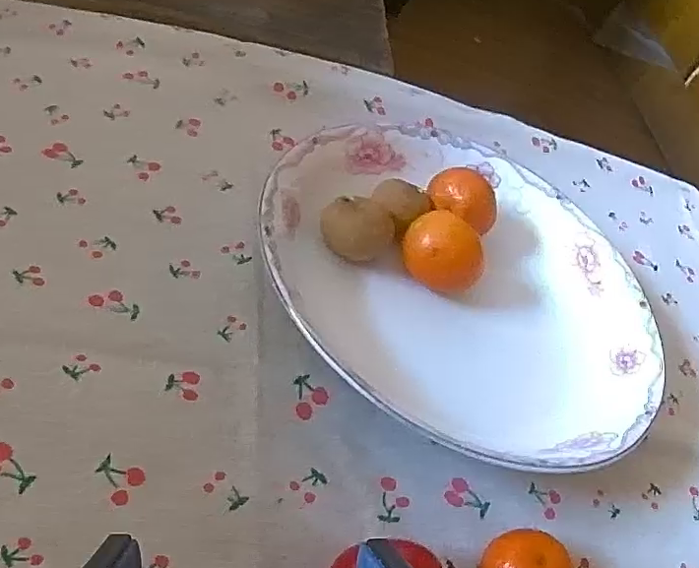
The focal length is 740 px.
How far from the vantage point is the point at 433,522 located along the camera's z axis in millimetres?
250

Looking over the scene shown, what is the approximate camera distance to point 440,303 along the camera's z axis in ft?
1.037

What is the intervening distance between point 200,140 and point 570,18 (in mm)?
1244

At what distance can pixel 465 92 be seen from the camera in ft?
3.304

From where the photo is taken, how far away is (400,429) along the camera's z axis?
0.888 feet

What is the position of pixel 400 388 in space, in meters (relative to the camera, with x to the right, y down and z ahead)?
(0.019, 0.039, 0.277)

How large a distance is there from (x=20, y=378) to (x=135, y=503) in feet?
0.190

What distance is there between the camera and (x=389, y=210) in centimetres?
31.1

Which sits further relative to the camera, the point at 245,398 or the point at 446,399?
the point at 446,399

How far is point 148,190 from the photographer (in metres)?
0.310

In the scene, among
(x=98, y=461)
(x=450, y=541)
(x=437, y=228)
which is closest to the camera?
(x=98, y=461)

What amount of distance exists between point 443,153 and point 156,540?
0.767ft

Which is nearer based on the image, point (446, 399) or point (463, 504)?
point (463, 504)

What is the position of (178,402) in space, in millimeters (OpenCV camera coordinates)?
(-58, 40, 243)

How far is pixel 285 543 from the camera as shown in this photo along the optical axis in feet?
0.736

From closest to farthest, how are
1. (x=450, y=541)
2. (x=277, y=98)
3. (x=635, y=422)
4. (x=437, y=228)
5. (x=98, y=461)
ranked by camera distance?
(x=98, y=461), (x=450, y=541), (x=635, y=422), (x=437, y=228), (x=277, y=98)

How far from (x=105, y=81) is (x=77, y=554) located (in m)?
0.247

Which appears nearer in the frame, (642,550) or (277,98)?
(642,550)

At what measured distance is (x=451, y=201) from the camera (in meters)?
0.326

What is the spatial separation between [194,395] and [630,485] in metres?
0.191

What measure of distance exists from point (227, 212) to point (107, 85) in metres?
0.104

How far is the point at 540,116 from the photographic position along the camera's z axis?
3.452ft

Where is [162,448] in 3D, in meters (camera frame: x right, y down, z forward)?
(-0.060, 0.053, 0.229)
